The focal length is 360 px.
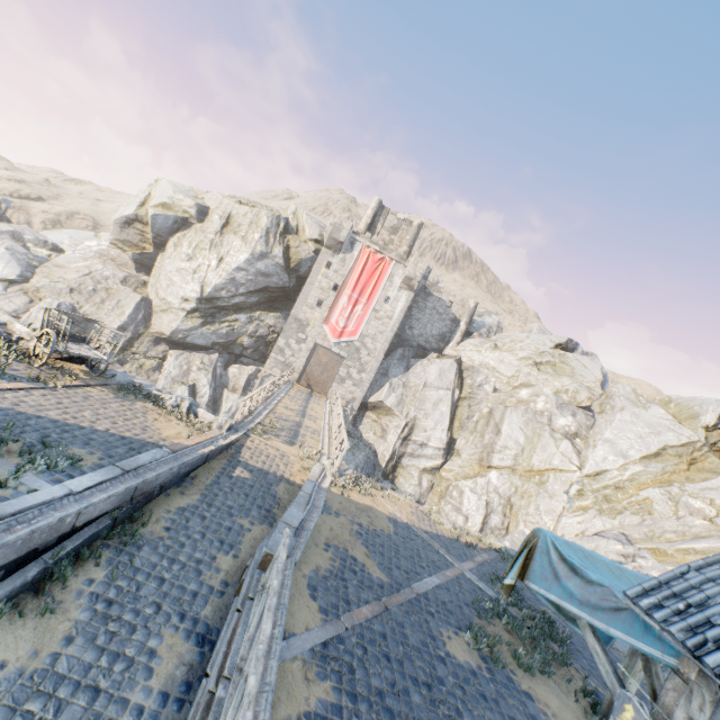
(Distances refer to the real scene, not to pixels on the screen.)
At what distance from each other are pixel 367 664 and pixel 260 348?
29020 millimetres

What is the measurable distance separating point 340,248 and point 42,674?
29978 millimetres

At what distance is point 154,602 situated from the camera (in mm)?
6754

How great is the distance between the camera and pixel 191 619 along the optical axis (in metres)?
6.79

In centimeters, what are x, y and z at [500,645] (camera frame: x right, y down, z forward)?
(328, 668, 844)

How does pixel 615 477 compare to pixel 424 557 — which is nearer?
pixel 424 557

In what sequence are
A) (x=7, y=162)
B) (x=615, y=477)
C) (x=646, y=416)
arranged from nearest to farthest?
1. (x=615, y=477)
2. (x=646, y=416)
3. (x=7, y=162)

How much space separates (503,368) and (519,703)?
27985 mm

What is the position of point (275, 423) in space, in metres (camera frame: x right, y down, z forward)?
(-3.95, 2.95, 16.73)

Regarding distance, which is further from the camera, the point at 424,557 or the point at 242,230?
the point at 242,230

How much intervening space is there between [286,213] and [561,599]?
36625mm

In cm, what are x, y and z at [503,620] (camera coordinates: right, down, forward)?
(369, 670, 927)

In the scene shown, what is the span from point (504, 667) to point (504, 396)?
82.5 ft

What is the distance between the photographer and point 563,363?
32812 millimetres

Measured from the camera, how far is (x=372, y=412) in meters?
32.9

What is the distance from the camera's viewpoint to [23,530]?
533 centimetres

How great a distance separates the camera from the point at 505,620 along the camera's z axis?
9383 millimetres

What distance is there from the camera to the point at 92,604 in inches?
246

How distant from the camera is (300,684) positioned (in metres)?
5.16

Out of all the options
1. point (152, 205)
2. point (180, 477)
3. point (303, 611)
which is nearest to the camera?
point (303, 611)

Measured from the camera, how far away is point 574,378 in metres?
31.2

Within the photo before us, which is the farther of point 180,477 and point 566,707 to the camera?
point 180,477

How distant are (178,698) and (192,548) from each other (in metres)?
2.90
